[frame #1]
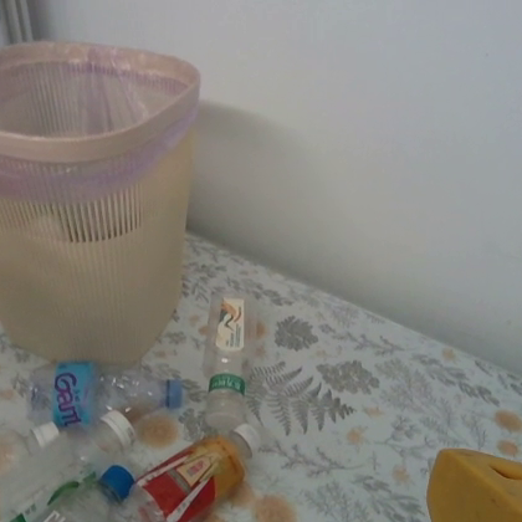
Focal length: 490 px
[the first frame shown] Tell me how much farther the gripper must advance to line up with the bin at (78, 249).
13.7 inches
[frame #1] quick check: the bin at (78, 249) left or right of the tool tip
left
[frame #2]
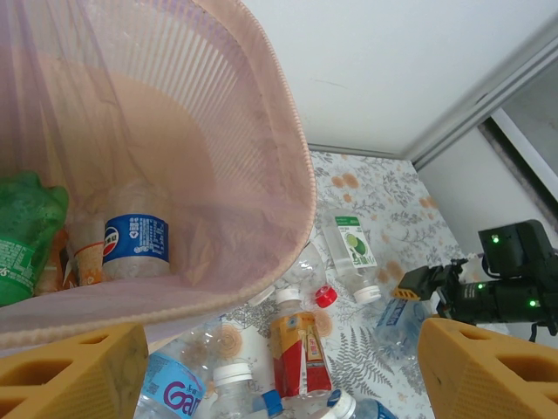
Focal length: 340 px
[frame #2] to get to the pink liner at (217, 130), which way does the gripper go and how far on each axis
left by 1.9 inches, up by 0.5 inches, forward by 7.7 inches
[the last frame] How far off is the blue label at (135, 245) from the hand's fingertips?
9.4 inches
